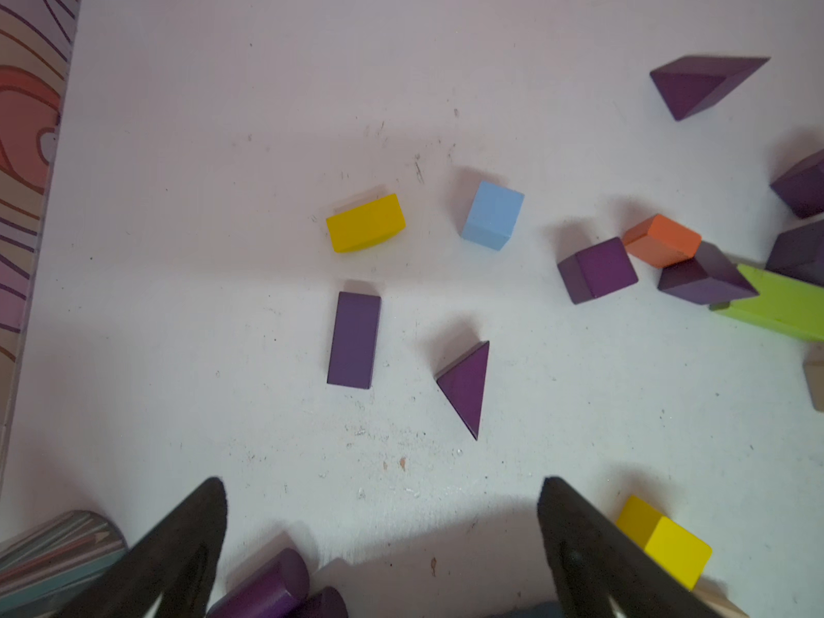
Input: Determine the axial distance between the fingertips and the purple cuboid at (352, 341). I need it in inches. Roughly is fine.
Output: Around 5 inches.
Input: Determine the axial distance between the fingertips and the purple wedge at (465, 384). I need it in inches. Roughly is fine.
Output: Around 4 inches.
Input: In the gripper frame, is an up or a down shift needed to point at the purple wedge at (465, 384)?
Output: Down.
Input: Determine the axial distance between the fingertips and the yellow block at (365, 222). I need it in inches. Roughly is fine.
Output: Around 7 inches.
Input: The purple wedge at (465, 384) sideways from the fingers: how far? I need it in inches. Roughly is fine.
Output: Right: 2 inches.
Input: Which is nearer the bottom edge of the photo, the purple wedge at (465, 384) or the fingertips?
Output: The fingertips.
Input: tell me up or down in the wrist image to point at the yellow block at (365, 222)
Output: Up.
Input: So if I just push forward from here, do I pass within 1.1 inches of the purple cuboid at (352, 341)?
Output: Nope.
